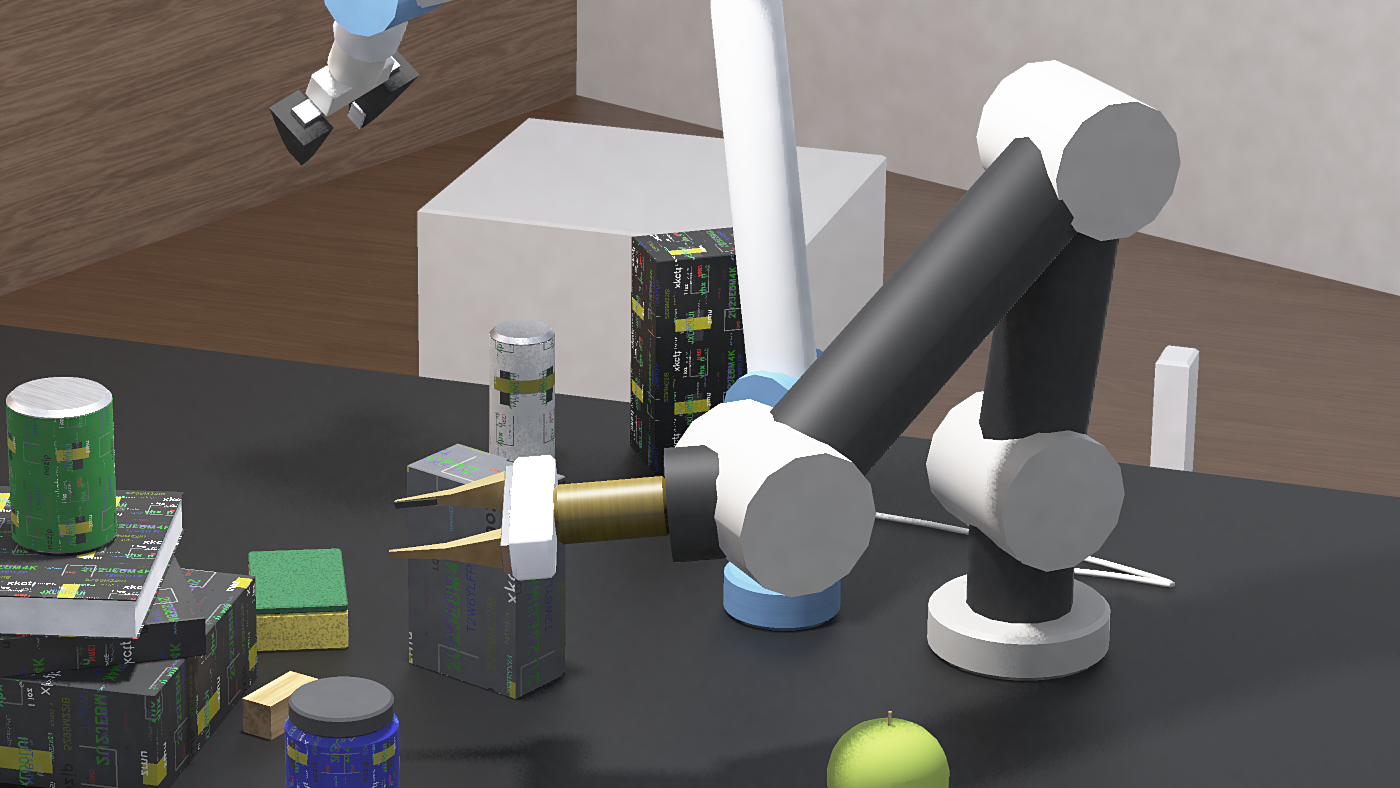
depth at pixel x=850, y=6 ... 6.83 meters
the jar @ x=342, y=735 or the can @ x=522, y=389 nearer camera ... the jar
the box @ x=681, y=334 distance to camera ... 3.63 meters
